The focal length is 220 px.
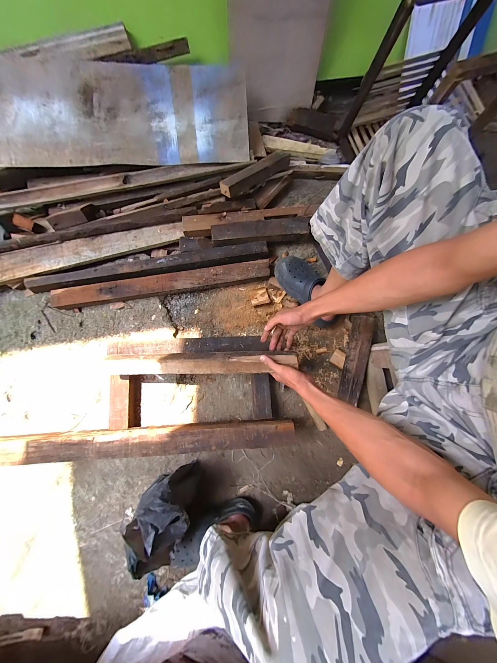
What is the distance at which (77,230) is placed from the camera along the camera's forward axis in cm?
74.1

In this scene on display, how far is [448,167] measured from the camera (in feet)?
0.990

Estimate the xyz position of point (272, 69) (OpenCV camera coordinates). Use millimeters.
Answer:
(88, -976, 814)

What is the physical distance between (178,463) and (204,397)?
0.214m

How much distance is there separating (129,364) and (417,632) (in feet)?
2.142

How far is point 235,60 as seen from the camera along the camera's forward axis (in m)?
0.792

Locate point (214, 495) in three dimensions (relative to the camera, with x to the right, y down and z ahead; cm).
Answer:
(-10.3, 49.5, 66.0)

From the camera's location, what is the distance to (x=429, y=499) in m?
0.255

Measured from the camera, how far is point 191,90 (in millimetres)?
713

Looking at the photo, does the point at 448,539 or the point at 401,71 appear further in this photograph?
the point at 401,71

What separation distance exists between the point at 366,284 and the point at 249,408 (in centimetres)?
51.6

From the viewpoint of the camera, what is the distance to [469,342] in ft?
1.154

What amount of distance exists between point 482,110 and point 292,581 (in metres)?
1.230

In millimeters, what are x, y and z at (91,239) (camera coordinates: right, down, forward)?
(-556, -324, 772)

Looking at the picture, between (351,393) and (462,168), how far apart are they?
575mm

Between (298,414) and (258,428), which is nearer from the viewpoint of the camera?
(258,428)

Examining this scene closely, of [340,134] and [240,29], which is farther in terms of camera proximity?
[340,134]

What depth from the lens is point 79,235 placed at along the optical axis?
29.78 inches

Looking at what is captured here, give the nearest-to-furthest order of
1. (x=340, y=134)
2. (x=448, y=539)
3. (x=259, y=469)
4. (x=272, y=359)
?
(x=448, y=539) < (x=272, y=359) < (x=259, y=469) < (x=340, y=134)

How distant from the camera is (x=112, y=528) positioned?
0.650m

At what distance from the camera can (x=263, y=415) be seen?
0.684 m

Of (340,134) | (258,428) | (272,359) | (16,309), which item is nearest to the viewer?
(272,359)

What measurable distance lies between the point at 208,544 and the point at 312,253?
2.798 ft
